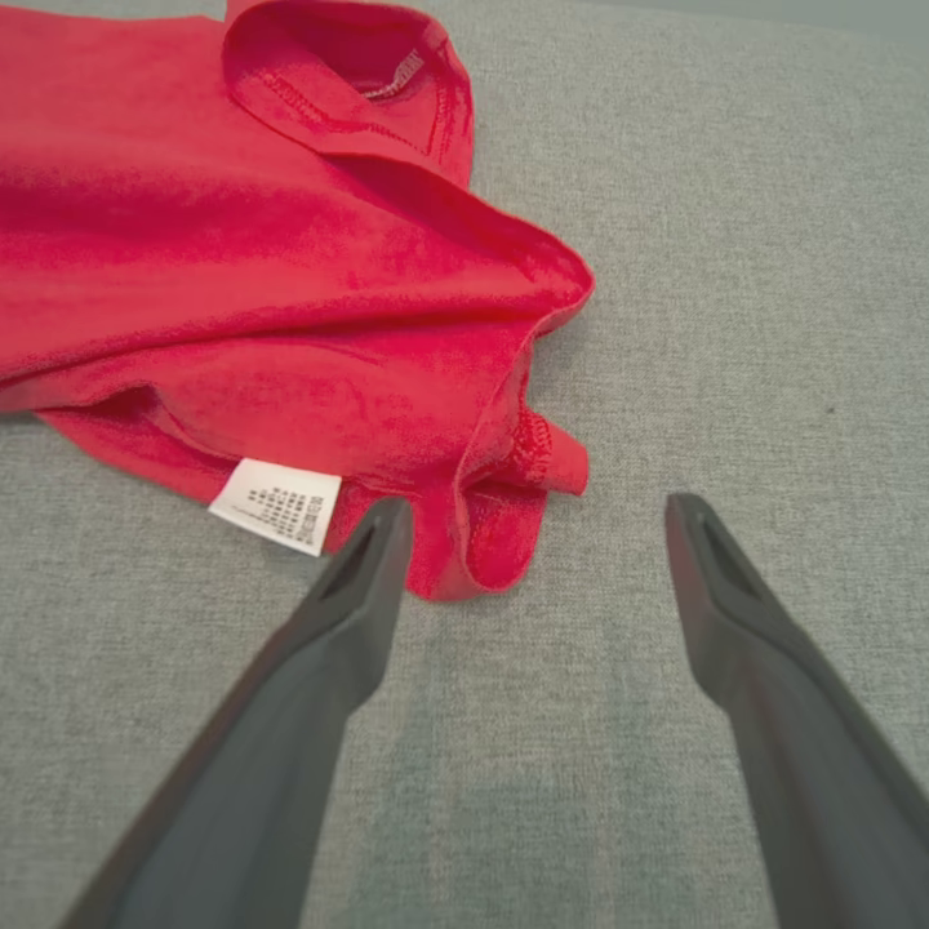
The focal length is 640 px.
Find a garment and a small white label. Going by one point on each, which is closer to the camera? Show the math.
Garment: pixel (127, 227), depth ≈ 18.5 cm
Small white label: pixel (275, 501), depth ≈ 16.1 cm
Compare the depths: 16.1 < 18.5
Closer: small white label
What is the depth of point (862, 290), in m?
0.24
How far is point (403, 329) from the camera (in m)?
0.19
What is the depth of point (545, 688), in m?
0.17
